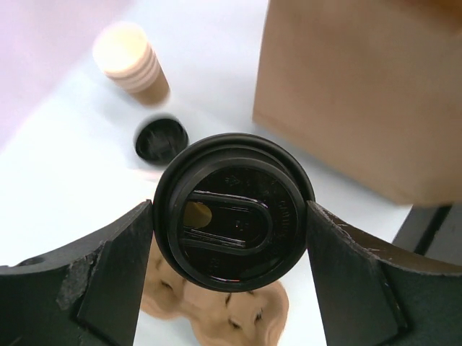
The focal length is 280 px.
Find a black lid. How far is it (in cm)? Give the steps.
Location: (232, 194)
Edge pixels: (219, 290), (244, 134)
Size in the image = √((244 - 219)² + (290 - 134)²) = 158 px
Actual size ≈ 8.3 cm
Distance from the camera = focal length · actual size / size in the image = 280 · 8.3 / 158 = 14.7 cm
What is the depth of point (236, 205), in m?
0.142
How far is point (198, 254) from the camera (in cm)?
14.5
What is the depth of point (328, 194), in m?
0.444
